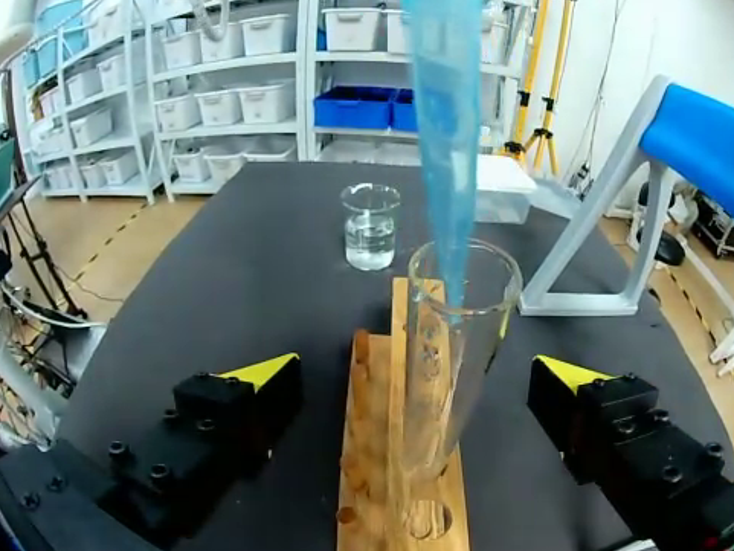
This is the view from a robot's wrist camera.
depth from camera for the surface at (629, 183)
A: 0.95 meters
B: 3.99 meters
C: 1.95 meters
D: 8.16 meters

C

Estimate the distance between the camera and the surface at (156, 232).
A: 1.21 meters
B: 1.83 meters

B

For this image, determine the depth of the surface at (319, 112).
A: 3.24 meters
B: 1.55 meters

B

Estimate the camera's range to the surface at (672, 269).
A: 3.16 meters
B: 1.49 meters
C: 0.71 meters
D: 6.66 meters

B

